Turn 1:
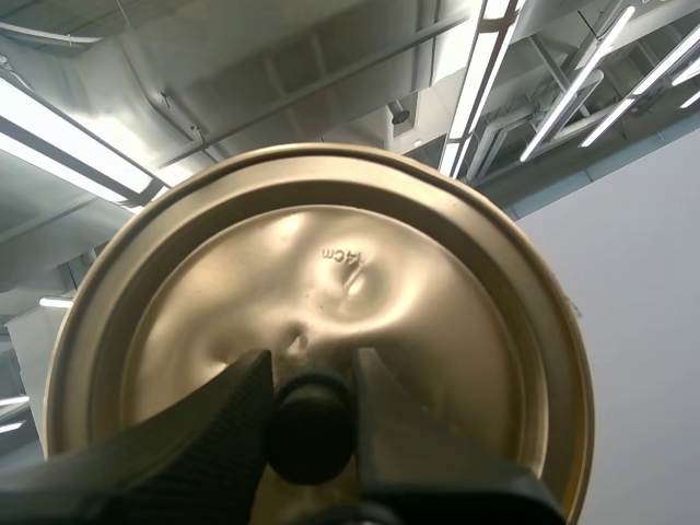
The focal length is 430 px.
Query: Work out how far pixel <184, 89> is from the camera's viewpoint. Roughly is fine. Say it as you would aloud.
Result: Five feet
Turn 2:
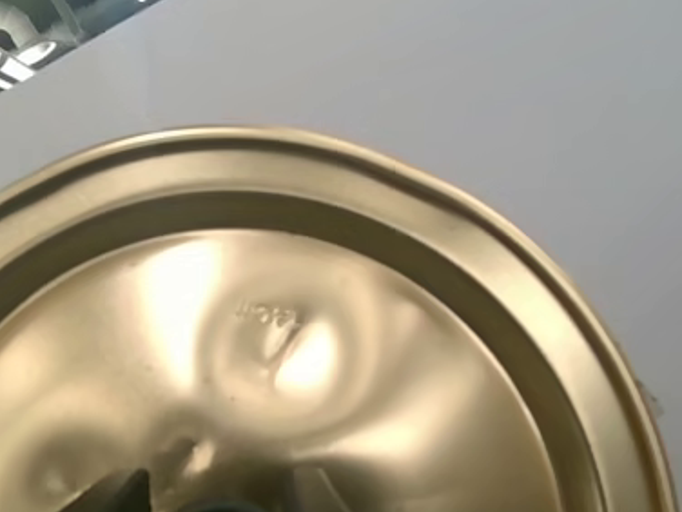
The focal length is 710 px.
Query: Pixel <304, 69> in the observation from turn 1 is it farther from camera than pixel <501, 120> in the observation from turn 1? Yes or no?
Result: No
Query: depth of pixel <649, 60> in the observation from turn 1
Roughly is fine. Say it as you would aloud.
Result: Eleven feet
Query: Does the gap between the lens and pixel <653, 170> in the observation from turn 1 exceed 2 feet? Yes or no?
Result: No
